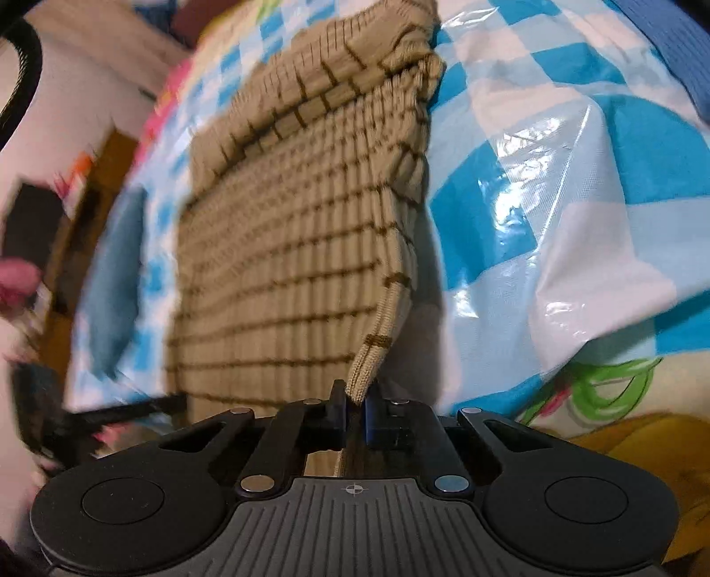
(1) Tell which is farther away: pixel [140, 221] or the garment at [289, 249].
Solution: pixel [140, 221]
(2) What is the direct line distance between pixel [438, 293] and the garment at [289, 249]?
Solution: 0.123 m
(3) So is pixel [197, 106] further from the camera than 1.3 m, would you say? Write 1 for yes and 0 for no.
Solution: 0
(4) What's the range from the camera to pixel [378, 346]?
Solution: 0.117 m
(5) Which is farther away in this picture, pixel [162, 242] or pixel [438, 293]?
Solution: pixel [162, 242]
